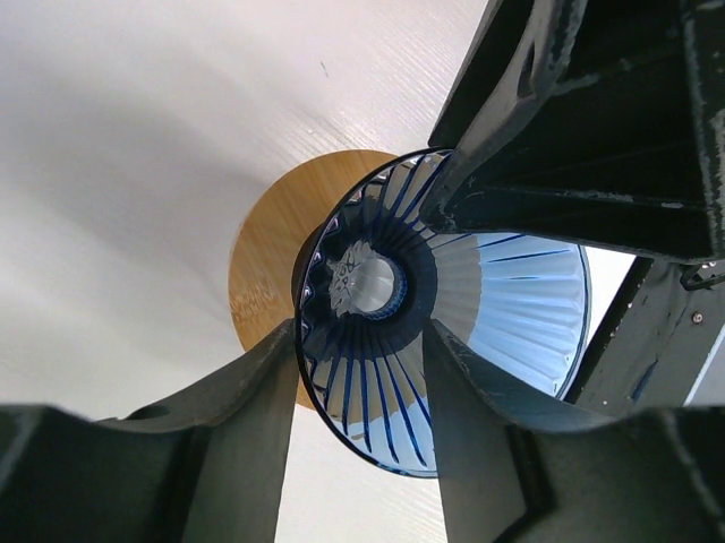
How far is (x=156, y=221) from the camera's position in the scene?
0.262m

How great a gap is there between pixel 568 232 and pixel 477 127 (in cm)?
4.2

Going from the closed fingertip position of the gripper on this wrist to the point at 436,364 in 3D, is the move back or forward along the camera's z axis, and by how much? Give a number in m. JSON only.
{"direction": "back", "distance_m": 0.024}

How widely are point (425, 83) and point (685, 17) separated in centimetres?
27.4

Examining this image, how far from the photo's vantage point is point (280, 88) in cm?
28.0

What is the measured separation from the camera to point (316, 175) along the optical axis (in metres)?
0.189

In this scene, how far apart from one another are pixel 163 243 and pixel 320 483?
19.3 centimetres

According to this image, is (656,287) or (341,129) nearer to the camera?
(341,129)

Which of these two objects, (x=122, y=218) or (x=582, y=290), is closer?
(x=582, y=290)

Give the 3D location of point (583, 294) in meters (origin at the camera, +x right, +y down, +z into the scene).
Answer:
(0.070, 0.006, 0.141)

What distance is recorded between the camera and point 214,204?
27.2 centimetres

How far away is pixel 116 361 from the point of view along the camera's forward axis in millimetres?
260

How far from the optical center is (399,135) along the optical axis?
0.309m

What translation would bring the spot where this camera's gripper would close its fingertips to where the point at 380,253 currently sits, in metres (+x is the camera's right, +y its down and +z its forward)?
(0.008, -0.027, 0.040)

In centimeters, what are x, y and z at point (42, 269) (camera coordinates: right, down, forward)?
(-18.1, -0.3, 24.4)

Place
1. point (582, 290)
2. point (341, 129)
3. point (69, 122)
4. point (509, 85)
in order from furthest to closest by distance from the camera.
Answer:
point (341, 129) > point (69, 122) > point (582, 290) > point (509, 85)

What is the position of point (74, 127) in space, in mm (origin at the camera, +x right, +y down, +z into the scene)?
(-163, -82, 244)

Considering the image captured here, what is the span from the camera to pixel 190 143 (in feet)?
0.868

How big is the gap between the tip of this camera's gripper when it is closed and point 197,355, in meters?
0.166

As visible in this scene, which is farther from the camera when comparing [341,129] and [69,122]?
[341,129]

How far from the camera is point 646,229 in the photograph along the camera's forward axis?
0.110 m

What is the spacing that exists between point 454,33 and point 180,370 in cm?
29.8

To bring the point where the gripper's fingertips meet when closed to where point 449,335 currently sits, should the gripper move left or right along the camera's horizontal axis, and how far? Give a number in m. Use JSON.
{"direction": "right", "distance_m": 0.026}

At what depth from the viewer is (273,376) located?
0.359ft

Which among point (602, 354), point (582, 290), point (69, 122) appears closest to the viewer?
point (582, 290)

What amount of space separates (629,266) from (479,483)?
386 millimetres

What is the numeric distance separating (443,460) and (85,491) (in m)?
0.093
